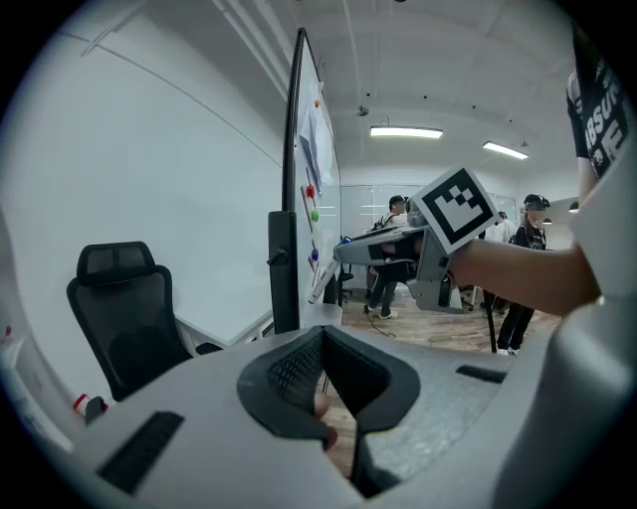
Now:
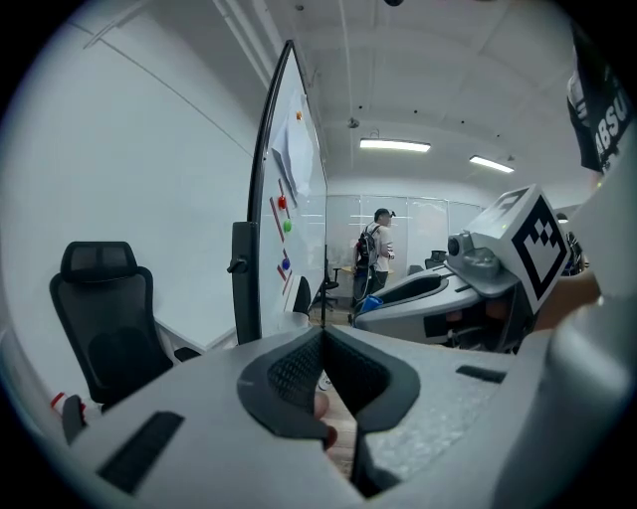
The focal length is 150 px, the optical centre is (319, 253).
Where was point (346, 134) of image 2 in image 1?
[356, 123]
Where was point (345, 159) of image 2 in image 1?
[355, 148]
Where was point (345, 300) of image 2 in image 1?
[360, 292]
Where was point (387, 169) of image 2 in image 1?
[399, 157]
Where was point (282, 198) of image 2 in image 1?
[310, 187]
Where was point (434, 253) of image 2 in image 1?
hidden
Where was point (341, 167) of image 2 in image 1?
[351, 156]
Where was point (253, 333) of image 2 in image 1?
[293, 325]
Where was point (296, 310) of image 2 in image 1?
[326, 302]
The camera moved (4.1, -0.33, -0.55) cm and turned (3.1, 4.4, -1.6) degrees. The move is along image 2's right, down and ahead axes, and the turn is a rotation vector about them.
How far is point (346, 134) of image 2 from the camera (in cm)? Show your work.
Same point in image 1: (356, 123)
Lens distortion: too large to triangulate
Estimated depth ≈ 265.7 cm
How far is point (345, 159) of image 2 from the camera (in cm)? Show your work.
Same point in image 1: (355, 148)
Lens distortion: too large to triangulate
Estimated depth ≈ 325.6 cm
